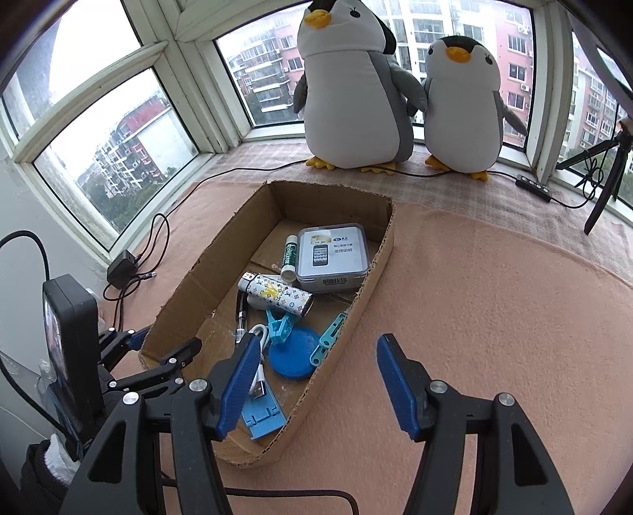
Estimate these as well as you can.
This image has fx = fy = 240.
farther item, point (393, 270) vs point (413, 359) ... point (393, 270)
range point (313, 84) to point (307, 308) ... 31.3 centimetres
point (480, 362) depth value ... 17.4 centimetres
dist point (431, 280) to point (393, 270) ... 4.1 centimetres
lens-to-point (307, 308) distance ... 21.5 centimetres
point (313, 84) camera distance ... 27.7 centimetres
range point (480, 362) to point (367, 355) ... 10.8 centimetres
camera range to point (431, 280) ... 23.2 centimetres
